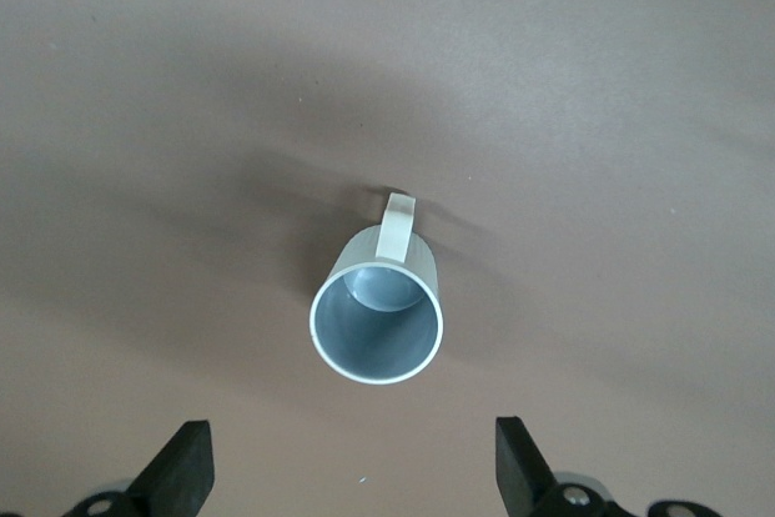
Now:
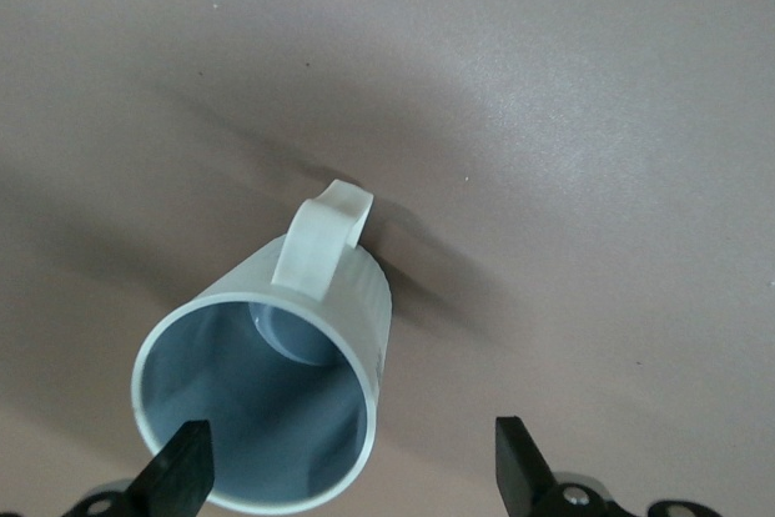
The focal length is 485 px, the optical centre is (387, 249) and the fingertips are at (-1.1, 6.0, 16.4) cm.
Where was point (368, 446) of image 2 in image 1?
[438, 343]
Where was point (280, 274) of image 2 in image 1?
[380, 250]
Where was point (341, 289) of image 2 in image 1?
[410, 256]
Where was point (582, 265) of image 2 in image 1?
[551, 219]
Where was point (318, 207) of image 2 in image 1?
[395, 213]
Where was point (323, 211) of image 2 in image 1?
[398, 215]
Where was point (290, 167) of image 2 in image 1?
[360, 189]
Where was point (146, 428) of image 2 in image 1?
[324, 354]
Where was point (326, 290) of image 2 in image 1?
[405, 256]
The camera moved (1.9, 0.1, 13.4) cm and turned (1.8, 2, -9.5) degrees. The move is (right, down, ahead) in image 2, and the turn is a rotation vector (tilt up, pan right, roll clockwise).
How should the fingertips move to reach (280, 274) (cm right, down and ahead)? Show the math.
Match in image 1: (380, 250)
Lens distortion: small
With the camera's turn undone = (380, 250) rotated by (-1.8, -2, 9.5) degrees = (362, 263)
Disparity in x = 362 − 280 = 82 px
Pixels from centre = 362 − 387 = -25 px
Depth = (focal length × move right − pixels from centre × move ahead) / disparity = (485 × 1.9 − (-25) × 13.4) / 82 = (921.5 − (-335)) / 82 = 1256.5 / 82 = 15.3 cm
Right of the camera = (x − centre x) × depth / focal length = (280 − 387) × 15.3 / 485 = -3.4 cm
Down from the camera = (y − centre y) × depth / focal length = (274 − 249) × 15.3 / 485 = 0.8 cm
From the fingertips = (right, down, depth) − fingertips = (-3.4, 0.8, 15.3) − (-1.1, 6.0, 16.4) = (-2.3, -5.2, -1.1) cm
If I closed now, would that point be between the fingertips? no
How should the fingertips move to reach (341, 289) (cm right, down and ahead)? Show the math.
Match in image 1: (410, 256)
Lens distortion: small
With the camera's turn undone = (410, 256) rotated by (-1.8, -2, 9.5) degrees = (390, 273)
Disparity in x = 390 − 341 = 49 px
Pixels from centre = 390 − 387 = 3 px
Depth = (focal length × move right − pixels from centre × move ahead) / disparity = (485 × 1.9 − 3 × 13.4) / 49 = (921.5 − 40.2) / 49 = 881.3 / 49 = 18.0 cm
Right of the camera = (x − centre x) × depth / focal length = (341 − 387) × 18.0 / 485 = -1.7 cm
Down from the camera = (y − centre y) × depth / focal length = (289 − 249) × 18.0 / 485 = 1.5 cm
From the fingertips = (right, down, depth) − fingertips = (-1.7, 1.5, 18.0) − (-1.1, 6.0, 16.4) = (-0.6, -4.5, 1.6) cm
If I closed now, would that point be between the fingertips? no
